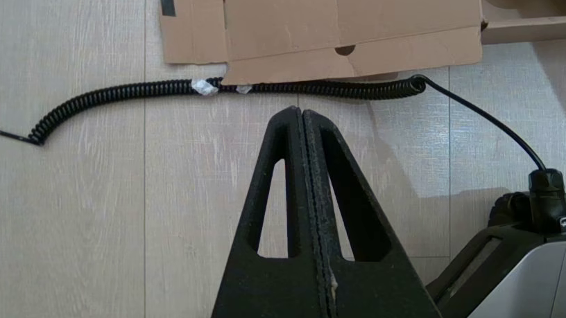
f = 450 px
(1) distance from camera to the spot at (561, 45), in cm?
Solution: Its depth is about 60.9 centimeters.
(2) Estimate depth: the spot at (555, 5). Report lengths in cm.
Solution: 60.1 centimeters, roughly.
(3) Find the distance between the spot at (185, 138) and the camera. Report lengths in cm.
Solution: Roughly 58.6 centimeters.
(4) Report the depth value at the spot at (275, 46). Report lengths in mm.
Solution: 562 millimeters from the camera.
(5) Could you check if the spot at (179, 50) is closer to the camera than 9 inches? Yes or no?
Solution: no
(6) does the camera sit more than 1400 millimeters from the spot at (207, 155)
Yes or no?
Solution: no
